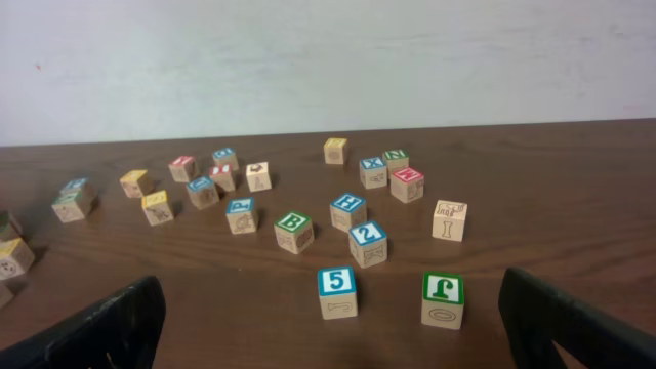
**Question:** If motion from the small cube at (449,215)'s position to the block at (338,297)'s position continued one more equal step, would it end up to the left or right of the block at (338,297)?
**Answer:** Left

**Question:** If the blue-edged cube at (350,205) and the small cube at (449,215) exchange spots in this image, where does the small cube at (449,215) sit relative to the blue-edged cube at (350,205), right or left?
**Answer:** Left

